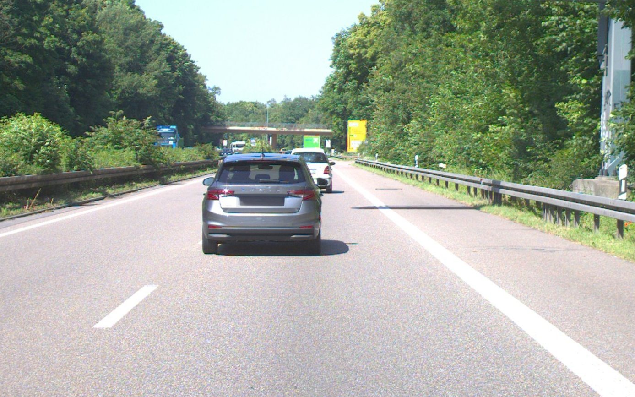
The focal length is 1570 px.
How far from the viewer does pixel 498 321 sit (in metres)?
13.8

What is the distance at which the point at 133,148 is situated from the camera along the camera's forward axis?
6444 cm

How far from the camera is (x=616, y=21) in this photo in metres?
37.9

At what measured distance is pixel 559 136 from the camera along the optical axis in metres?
47.1

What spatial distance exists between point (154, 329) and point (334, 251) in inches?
397

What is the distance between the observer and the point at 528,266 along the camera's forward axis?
792 inches

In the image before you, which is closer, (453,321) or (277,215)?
(453,321)

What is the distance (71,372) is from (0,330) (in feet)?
7.94

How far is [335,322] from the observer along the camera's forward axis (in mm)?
13622

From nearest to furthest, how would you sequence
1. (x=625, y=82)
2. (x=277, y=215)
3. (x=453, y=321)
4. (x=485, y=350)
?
1. (x=485, y=350)
2. (x=453, y=321)
3. (x=277, y=215)
4. (x=625, y=82)

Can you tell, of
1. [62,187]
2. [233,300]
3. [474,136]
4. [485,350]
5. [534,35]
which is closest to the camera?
[485,350]

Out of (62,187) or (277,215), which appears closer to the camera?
(277,215)

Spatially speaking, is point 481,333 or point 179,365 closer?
point 179,365

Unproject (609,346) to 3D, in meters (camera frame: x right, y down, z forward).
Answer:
(2.26, 1.13, 12.11)

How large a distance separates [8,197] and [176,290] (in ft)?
64.9

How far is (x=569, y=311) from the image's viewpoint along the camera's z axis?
1475 centimetres

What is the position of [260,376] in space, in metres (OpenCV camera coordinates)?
(-0.38, 1.17, 10.44)

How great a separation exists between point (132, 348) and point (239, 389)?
215 cm

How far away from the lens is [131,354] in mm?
11418

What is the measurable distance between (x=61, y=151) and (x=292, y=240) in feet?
67.2

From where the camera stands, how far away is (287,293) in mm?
16138

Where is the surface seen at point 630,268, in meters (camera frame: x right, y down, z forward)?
(4.01, 0.89, 20.10)

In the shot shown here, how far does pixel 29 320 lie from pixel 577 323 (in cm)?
476
